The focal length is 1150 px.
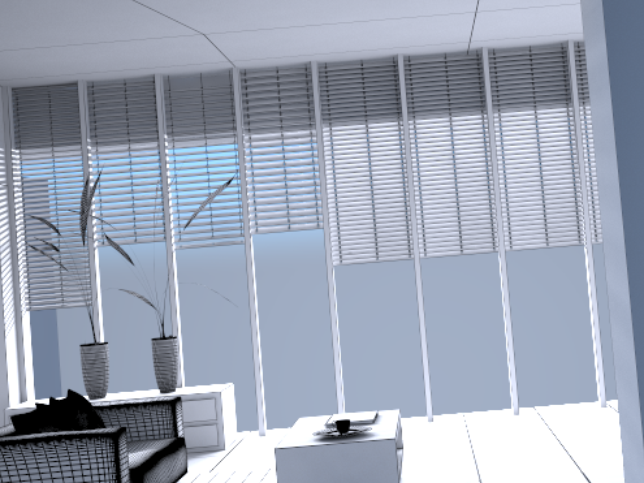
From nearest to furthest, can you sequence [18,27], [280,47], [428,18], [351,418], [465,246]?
[351,418], [18,27], [428,18], [280,47], [465,246]

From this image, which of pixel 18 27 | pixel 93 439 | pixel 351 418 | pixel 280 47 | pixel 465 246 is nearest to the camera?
pixel 93 439

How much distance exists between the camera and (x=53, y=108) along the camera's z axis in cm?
986

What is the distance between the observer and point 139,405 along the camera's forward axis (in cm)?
771

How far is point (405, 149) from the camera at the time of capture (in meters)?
9.48

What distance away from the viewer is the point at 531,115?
950 centimetres

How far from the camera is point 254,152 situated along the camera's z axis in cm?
972

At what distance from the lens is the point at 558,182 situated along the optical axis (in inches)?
373

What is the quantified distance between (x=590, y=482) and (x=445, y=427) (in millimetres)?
2684

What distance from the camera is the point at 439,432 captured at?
8795 mm

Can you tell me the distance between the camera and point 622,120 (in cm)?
324

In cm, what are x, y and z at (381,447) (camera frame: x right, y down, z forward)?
(32, 110, 617)

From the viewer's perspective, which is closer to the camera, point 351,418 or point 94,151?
point 351,418

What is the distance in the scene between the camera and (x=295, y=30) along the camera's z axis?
27.3 feet

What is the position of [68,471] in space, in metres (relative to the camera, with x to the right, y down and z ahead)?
(-1.34, 1.22, 6.31)

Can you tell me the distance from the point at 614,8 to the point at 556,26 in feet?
18.7

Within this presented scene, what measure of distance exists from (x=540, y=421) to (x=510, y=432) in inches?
21.1

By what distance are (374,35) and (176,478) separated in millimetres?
3580

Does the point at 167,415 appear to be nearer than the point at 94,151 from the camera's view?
Yes

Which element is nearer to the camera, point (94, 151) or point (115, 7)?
point (115, 7)

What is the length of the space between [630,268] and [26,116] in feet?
24.7

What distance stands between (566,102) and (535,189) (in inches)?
30.9

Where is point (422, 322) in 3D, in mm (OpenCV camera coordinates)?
(828, 663, 9441)
